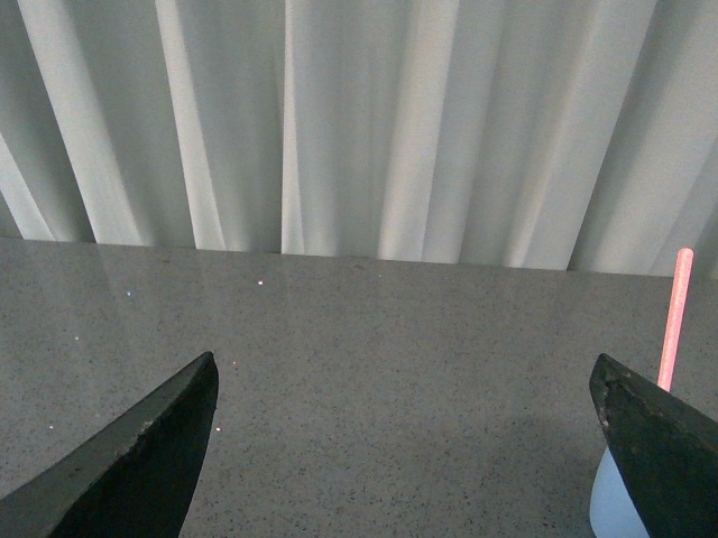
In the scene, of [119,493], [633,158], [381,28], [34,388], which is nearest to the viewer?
[119,493]

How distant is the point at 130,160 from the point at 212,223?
0.14 metres

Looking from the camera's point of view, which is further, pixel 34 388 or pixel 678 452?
pixel 34 388

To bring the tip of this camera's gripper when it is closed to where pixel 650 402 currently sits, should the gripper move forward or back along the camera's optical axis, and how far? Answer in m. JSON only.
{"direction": "back", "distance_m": 0.021}

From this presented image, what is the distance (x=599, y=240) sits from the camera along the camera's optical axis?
66.0 cm

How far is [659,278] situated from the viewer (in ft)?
2.19

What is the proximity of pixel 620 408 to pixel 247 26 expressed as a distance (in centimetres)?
58.8

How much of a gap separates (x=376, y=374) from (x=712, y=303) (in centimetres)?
49.6

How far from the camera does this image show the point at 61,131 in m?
0.60

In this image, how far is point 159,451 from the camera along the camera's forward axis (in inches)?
2.94

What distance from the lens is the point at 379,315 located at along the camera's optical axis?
56.8 centimetres

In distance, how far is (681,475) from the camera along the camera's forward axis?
75 millimetres

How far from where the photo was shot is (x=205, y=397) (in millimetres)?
92

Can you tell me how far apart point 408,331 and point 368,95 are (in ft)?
1.00

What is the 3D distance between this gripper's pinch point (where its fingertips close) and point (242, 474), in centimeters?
32.2

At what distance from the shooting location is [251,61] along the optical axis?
0.56m

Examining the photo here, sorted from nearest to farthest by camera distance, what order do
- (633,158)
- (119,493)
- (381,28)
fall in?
(119,493), (381,28), (633,158)

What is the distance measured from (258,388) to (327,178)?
306 mm

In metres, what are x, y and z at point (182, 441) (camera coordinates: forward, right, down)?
(0.082, -0.032, 0.031)

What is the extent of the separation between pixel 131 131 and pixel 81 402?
37.5 centimetres

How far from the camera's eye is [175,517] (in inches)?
3.23

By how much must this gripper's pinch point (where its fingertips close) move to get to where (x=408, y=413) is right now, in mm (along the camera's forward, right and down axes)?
(331, 40, 112)

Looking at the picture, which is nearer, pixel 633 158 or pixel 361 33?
pixel 361 33

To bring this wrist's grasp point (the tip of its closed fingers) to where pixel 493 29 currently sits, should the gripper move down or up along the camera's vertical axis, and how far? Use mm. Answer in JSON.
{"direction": "up", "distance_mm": 300}

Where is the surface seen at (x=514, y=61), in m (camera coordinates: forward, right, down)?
(0.532, 0.187, -0.257)

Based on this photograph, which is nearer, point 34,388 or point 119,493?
point 119,493

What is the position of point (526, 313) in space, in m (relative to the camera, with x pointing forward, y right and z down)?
(0.581, 0.219, 0.049)
